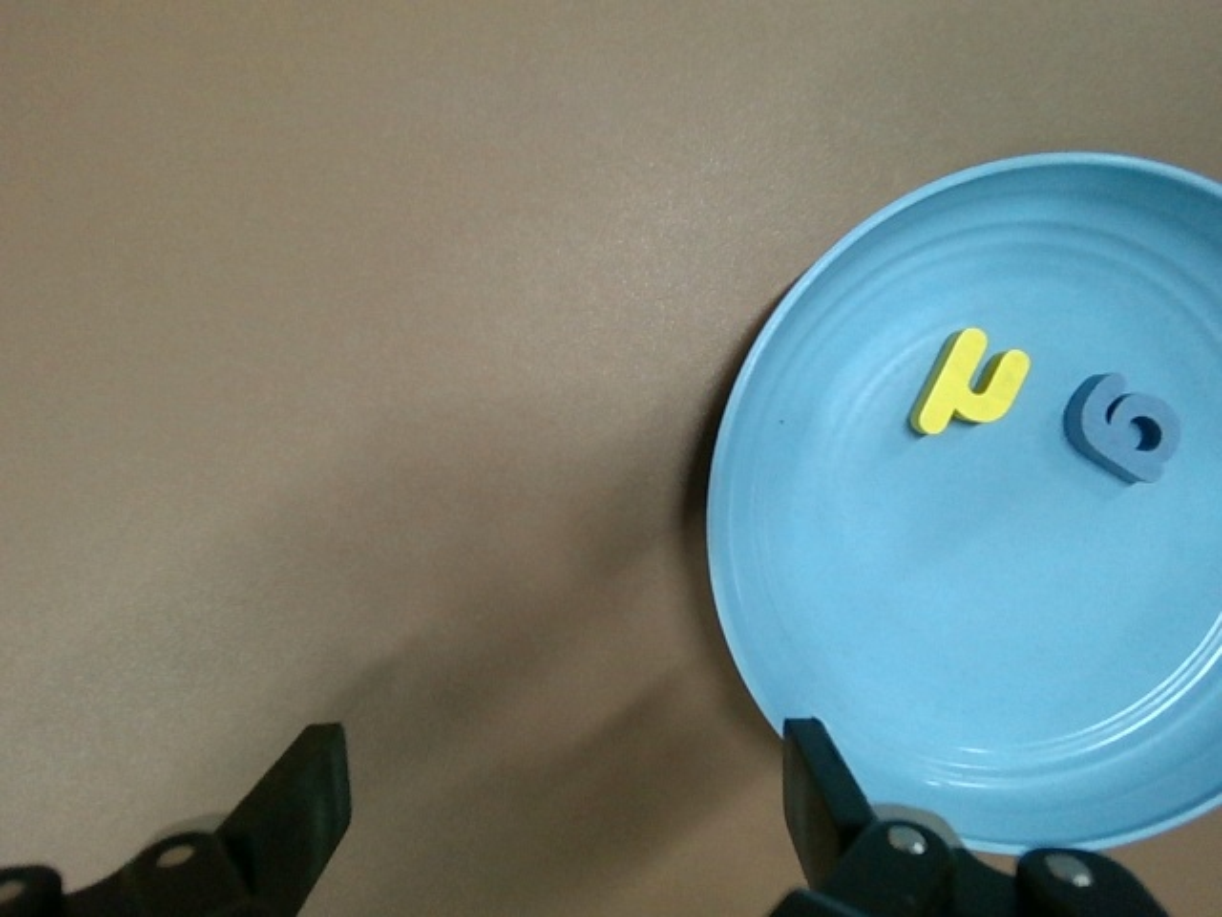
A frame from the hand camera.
the dark blue letter at (1125, 426) depth from viewpoint = 22 cm
point-to-point distance the dark blue letter at (1125, 426)–the yellow letter at (963, 375) = 5 cm
max dimension of the dark blue letter at (1125, 426) = 3 cm
